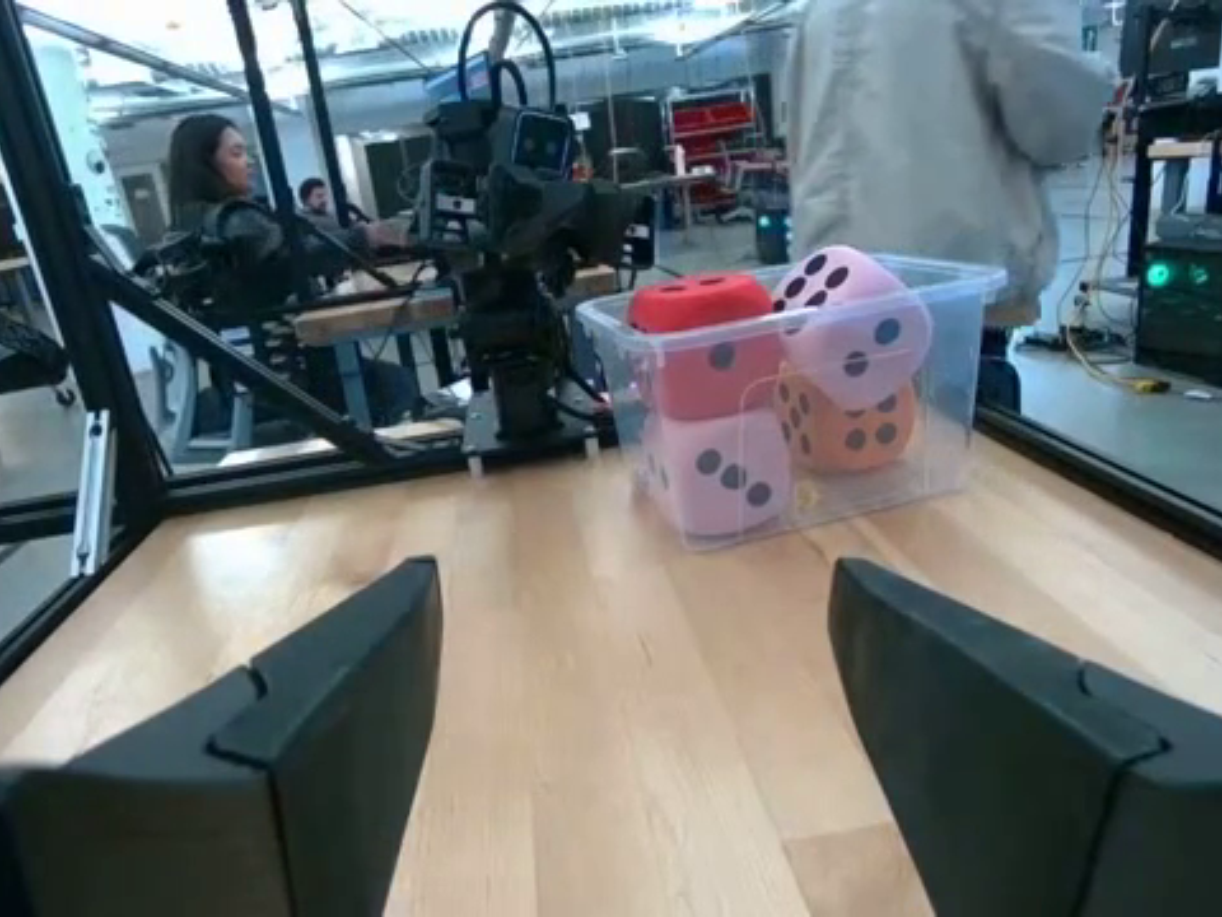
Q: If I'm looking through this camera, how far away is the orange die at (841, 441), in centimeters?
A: The orange die at (841, 441) sits 53.8cm from the camera.
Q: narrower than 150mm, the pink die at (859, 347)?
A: yes
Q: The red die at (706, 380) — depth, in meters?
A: Along the camera's viewing axis, the red die at (706, 380) is 0.501m out.
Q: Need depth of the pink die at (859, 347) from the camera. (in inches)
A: In this image, the depth of the pink die at (859, 347) is roughly 20.0in.
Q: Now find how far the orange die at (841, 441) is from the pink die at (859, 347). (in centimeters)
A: The 3D distance between the pink die at (859, 347) and the orange die at (841, 441) comes to 6.5cm.
